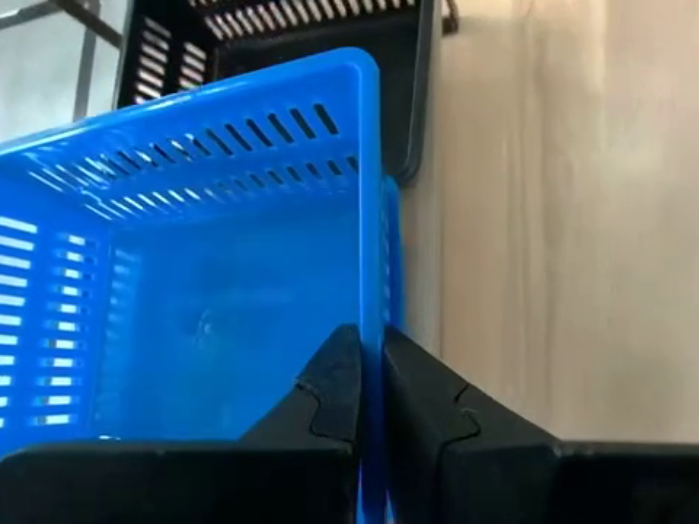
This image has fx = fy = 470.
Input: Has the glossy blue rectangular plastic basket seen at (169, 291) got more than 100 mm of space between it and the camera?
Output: Yes
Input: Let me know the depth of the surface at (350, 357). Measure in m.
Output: 0.086 m
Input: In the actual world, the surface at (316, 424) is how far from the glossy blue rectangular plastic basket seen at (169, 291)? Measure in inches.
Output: 5.8 in
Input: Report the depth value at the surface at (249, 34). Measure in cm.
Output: 27.6 cm
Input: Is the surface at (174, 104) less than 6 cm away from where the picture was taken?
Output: No
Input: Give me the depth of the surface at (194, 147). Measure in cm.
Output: 15.4 cm
